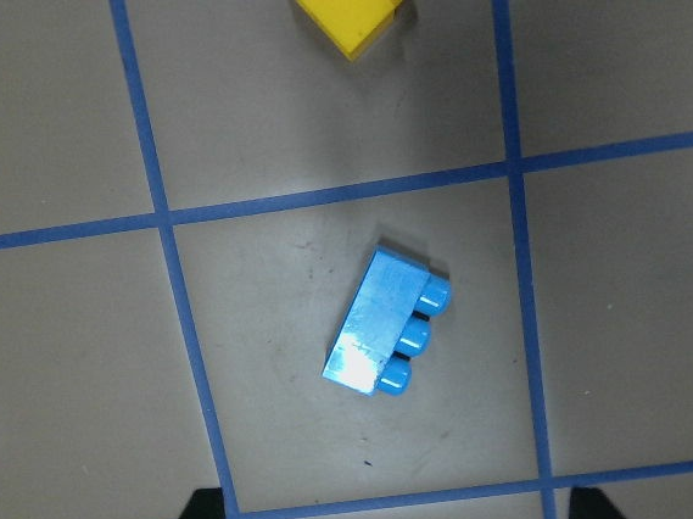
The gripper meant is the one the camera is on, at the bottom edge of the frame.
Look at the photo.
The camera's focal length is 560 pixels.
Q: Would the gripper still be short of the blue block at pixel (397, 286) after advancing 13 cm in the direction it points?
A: Yep
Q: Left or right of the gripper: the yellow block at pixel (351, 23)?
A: Confirmed: left.
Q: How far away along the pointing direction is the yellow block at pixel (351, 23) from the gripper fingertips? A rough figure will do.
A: 19 cm or so.
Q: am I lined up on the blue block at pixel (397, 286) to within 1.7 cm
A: Nope
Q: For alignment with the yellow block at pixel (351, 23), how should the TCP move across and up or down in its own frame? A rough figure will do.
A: Shift 2 cm left and 19 cm up.
